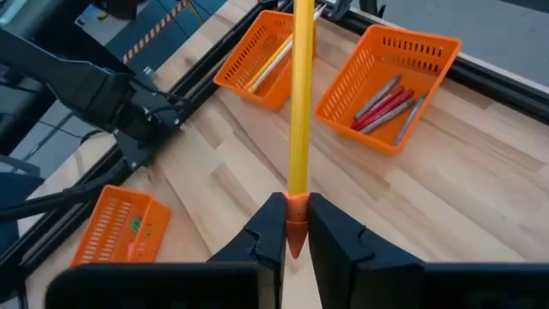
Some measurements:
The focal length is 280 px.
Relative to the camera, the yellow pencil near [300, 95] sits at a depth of 9.8 cm.
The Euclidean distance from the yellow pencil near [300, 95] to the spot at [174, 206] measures 39.9 cm.
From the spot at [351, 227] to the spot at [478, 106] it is 34.7 cm.
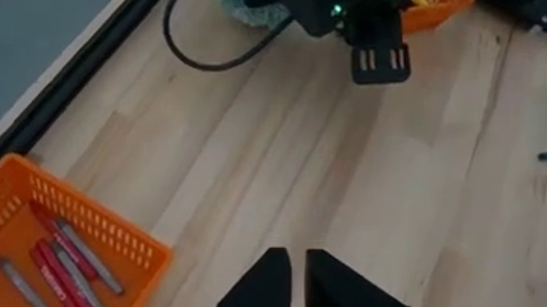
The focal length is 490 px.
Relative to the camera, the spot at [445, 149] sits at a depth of 55.0 cm.
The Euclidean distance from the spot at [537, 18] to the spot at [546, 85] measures 9.5 cm.
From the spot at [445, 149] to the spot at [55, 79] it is 41.0 cm.
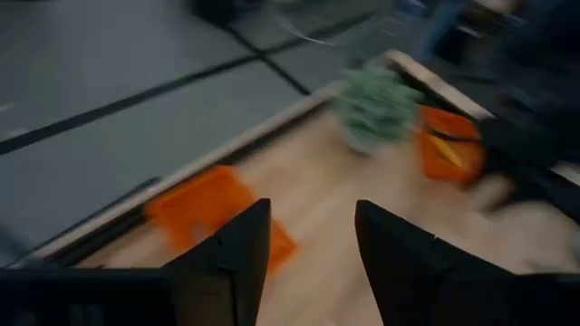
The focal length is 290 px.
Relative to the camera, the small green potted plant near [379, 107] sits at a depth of 46.8 cm.
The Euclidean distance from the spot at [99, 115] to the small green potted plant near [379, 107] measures 146.0 cm.
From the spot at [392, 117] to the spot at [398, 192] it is 14.4 cm.
